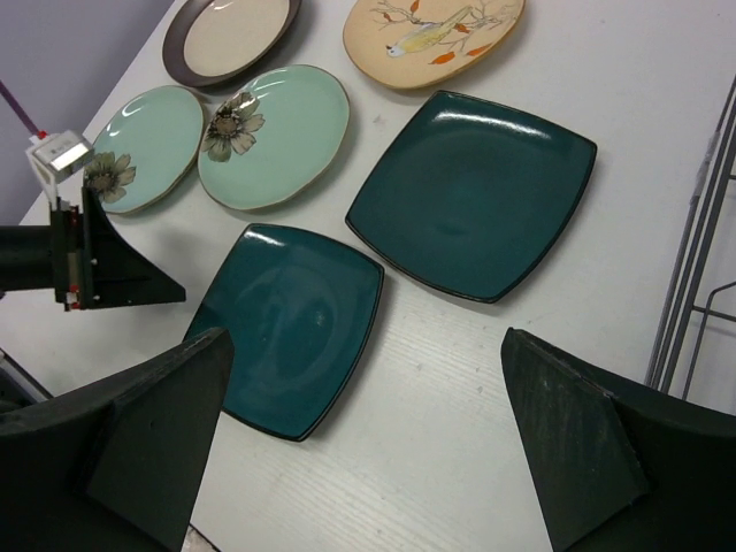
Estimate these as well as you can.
Question: my fingertips and the dark teal plate seen at column 476, row 189: how far apart, in inches?
Answer: 11.8 inches

